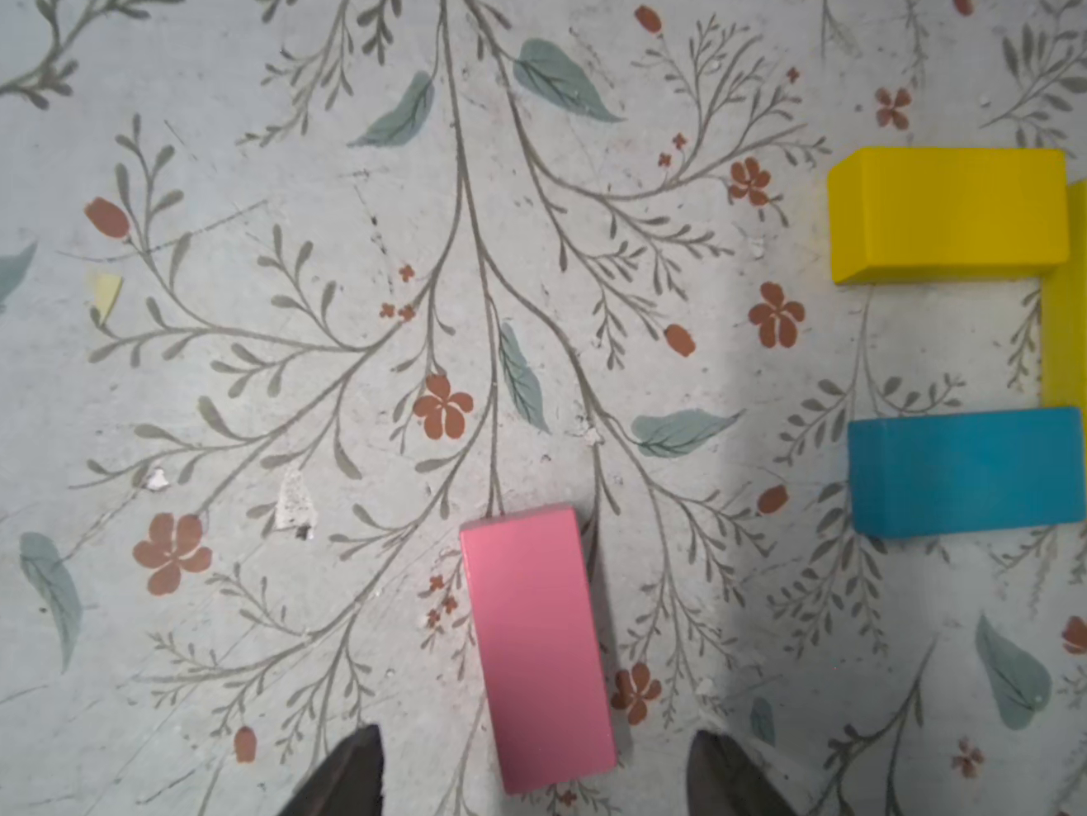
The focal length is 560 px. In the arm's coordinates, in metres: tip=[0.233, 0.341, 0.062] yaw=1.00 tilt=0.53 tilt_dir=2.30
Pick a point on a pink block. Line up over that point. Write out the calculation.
Pink block: pixel (537, 649)
Where the gripper would land: (524, 683)
Offset right in the picture ≈ 0.002 m
Offset up in the picture ≈ 0.007 m
Picture right, in the arm's axes = (cos(yaw), sin(yaw)) = (cos(1.00), sin(1.00)) = (0.540, 0.841)
Picture up, in the arm's axes = (-sin(yaw), cos(yaw)) = (-0.841, 0.540)
Move = offset right * picture right + offset up * picture up = 0.002 * (0.540, 0.841) + 0.007 * (-0.841, 0.540) = (-0.005, 0.005) m
Goal = tip + move = (0.233, 0.341) + (-0.005, 0.005) = (0.228, 0.346) m
Distance to move = sqrt((-0.005)^2 + 0.005^2) = 0.007 m
Lined up to begin with (within 0.02 m)? 0.007 < 0.02, so yes
